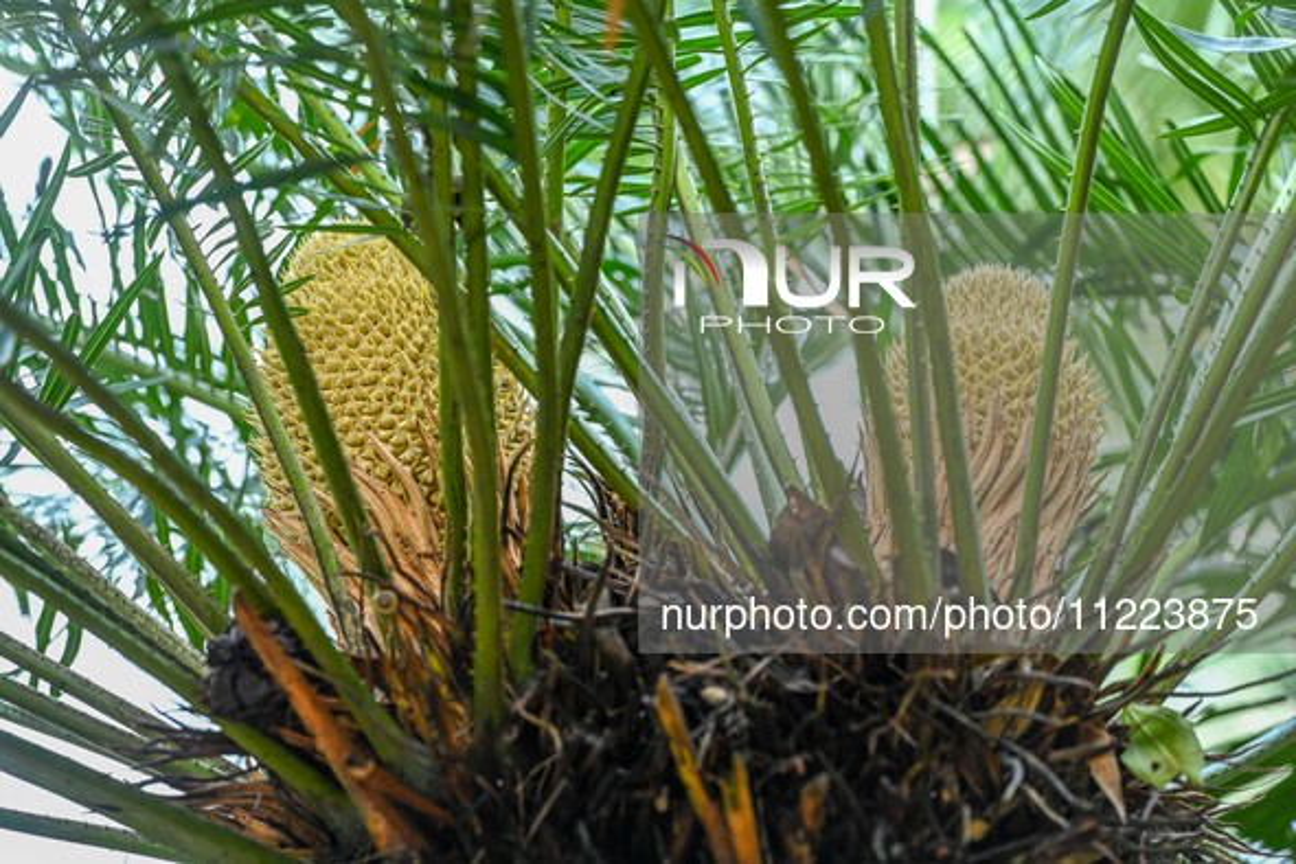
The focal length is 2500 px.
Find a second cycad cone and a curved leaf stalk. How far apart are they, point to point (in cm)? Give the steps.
Second cycad cone: at (1007, 419), depth ≈ 243.5 cm
Curved leaf stalk: at (575, 343), depth ≈ 214.2 cm
Offset across the image ≈ 41.7 cm
Depth offset = 243.5 - 214.2 = 29.3 cm
Total distance = sqrt(offset across the image^2 + depth offset^2) = sqrt(41.7^2 + 29.3^2) = 51.0 cm
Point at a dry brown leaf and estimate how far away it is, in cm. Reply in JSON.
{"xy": [1106, 766], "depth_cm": 214.9}
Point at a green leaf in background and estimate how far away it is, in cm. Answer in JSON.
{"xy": [1161, 746], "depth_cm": 218.6}
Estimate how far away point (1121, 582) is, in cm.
230.7
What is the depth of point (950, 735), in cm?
206.8
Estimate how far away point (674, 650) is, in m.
2.13
